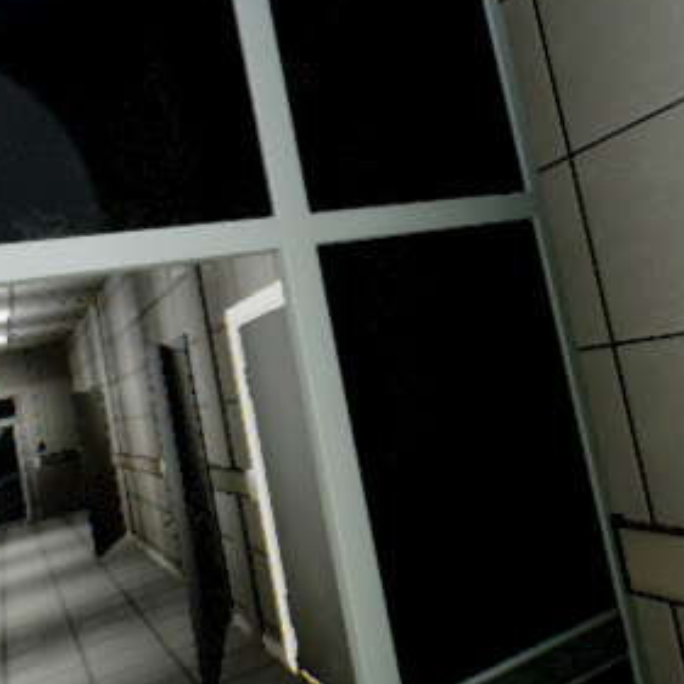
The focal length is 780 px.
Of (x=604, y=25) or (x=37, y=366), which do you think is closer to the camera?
(x=604, y=25)

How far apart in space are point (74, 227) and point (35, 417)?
16025 mm

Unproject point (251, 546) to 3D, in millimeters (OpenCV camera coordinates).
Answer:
(-540, 1324, 5550)

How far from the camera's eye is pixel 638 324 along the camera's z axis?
1.76m

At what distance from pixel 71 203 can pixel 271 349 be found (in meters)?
2.81

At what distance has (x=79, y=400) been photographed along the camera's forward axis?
10658 millimetres

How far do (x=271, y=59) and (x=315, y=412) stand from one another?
798mm

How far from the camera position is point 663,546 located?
5.81ft

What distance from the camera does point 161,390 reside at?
16.5 ft

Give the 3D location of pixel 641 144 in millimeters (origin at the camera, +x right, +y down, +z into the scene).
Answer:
(679, -447, 1638)

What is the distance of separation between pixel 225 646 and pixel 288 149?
4791mm

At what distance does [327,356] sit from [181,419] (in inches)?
154

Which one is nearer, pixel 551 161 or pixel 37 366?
pixel 551 161

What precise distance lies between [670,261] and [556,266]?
1.31 ft

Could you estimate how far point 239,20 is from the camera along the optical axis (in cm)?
175

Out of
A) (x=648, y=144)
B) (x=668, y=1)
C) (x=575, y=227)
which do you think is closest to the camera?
(x=668, y=1)

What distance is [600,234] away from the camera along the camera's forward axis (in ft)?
5.99

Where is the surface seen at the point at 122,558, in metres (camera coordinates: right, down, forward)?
(-2.48, 2.50, 10.22)

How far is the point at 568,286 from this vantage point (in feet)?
6.48

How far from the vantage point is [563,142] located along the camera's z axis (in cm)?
188

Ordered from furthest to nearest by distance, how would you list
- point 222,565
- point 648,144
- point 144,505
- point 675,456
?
point 144,505, point 222,565, point 675,456, point 648,144

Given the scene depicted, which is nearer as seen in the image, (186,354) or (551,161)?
(551,161)

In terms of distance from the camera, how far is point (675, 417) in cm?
171
